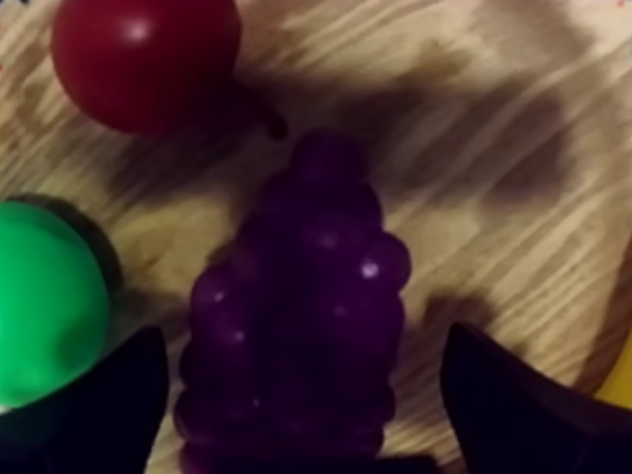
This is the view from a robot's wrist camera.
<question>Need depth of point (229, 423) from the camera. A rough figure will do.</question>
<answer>12 cm.</answer>
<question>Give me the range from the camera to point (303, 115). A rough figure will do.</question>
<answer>15 cm.</answer>
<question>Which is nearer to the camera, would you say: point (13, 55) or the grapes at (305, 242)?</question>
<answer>The grapes at (305, 242).</answer>
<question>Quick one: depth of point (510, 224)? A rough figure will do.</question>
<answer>15 cm.</answer>
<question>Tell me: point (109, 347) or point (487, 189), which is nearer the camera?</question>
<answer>Point (487, 189).</answer>
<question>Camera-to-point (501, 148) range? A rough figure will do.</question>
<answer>14 cm.</answer>
